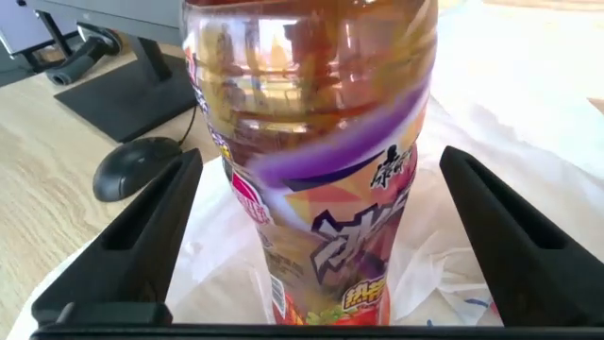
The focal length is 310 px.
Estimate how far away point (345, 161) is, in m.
0.066
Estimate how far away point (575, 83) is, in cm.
31.6
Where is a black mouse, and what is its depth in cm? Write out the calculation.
Position in the image: (137, 161)
Endpoints: (94, 193), (168, 138)
Span in the image = sqrt((168 - 94)**2 + (193 - 138)**2) = 92 px
True span ~ 8.2 cm
Distance from the camera = focal length * true span / span in the image = 310 * 8.2 / 92 = 27.6 cm
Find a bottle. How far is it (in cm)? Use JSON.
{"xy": [326, 183], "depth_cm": 7.0}
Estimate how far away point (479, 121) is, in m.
0.306
